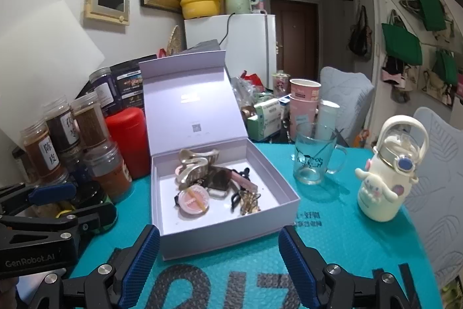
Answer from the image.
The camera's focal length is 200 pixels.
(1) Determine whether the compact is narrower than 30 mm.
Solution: Nope.
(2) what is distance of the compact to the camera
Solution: Approx. 352 mm.
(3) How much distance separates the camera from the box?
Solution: Approx. 284 mm.
